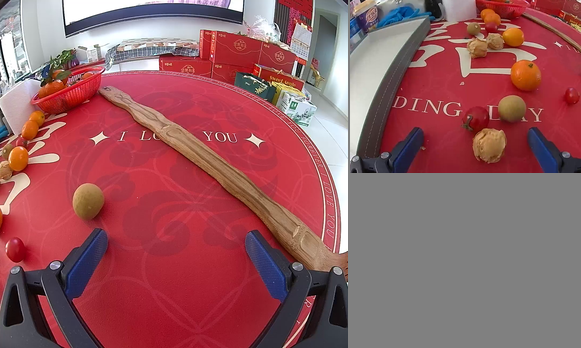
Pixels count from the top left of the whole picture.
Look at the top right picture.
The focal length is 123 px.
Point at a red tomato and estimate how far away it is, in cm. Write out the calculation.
Position in the image: (476, 118)
Opposite edges: (465, 125), (488, 112)
Size in pixels = sqrt((488 - 465)^2 + (125 - 112)^2) = 26 px
Real size: about 2.3 cm
Depth = focal length * real size / size in pixels = 123 * 2.3 / 26 = 10.9 cm
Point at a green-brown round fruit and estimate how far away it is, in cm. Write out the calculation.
Position in the image: (511, 108)
Opposite edges: (512, 95), (512, 122)
Size in pixels = 122 - 95 = 27 px
Real size: about 2.5 cm
Depth = focal length * real size / size in pixels = 123 * 2.5 / 27 = 11.4 cm
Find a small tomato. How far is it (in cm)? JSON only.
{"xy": [572, 96], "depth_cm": 11.9}
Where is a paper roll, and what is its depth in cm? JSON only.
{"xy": [458, 1], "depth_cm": 22.0}
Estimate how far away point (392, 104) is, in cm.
12.9
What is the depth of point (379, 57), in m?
0.19
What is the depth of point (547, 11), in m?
1.02
